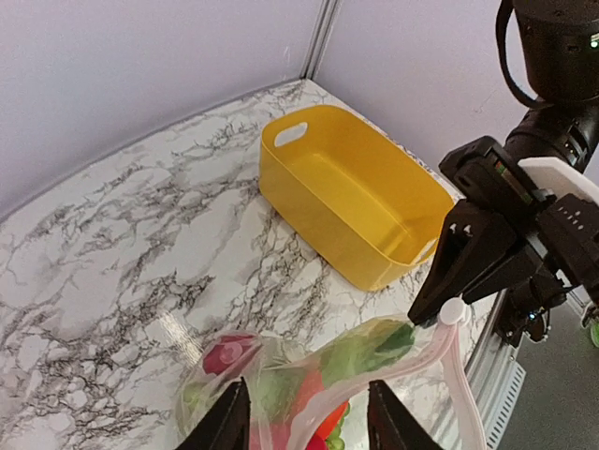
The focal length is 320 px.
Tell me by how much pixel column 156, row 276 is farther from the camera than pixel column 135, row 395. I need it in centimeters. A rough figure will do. Around 10 cm.
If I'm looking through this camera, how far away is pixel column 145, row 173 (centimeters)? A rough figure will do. Around 50 cm.
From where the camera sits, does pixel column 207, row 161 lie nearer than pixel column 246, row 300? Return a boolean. False
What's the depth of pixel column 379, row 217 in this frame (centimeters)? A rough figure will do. Around 57 cm.
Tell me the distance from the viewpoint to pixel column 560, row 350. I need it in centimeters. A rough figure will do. Around 50 cm.
